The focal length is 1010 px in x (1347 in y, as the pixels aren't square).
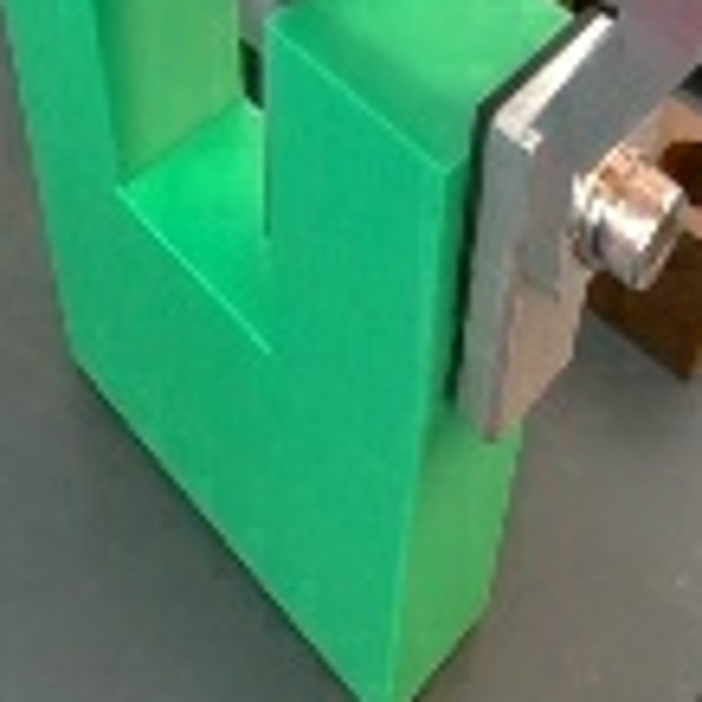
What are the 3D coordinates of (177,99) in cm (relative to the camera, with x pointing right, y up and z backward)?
(-3.3, 3.5, -19.3)

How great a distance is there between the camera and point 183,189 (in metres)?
0.191

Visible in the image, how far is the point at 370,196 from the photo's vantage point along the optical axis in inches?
5.28

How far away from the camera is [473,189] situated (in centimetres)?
12.8

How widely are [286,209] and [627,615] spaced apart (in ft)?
0.334

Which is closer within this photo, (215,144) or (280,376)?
(280,376)

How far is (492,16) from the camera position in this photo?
13.9 centimetres

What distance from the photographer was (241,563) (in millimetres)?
206

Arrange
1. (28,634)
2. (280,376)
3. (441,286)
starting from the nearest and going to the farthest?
(441,286)
(280,376)
(28,634)

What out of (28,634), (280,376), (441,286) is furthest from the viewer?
(28,634)

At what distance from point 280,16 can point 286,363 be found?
1.92 inches

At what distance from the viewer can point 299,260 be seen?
0.505ft

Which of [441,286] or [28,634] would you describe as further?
[28,634]

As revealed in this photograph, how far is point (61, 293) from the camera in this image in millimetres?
232

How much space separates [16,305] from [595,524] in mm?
139

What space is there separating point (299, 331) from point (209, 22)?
0.182ft

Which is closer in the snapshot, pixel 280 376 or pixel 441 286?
pixel 441 286

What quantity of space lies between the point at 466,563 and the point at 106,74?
9.3 centimetres

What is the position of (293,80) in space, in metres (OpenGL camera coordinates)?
(-0.008, 0.027, -0.138)

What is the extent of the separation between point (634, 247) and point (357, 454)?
0.059m

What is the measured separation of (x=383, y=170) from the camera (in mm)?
130

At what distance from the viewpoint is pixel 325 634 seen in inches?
7.50

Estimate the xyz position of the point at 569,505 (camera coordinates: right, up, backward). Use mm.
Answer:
(48, -25, -218)
